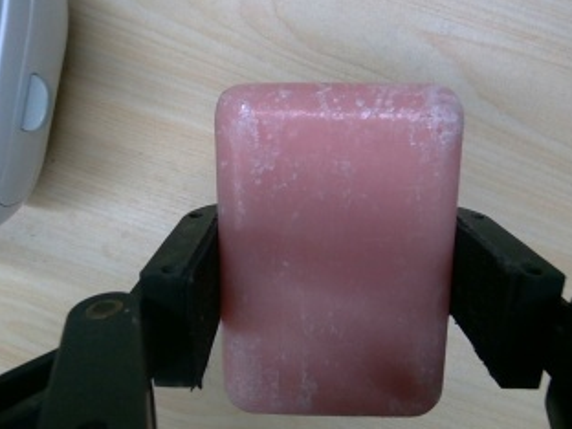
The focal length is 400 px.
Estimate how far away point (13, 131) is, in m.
0.134
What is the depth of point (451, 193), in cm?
7.9
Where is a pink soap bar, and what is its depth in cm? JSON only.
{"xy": [340, 151], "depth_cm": 7.5}
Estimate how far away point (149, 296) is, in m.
0.069
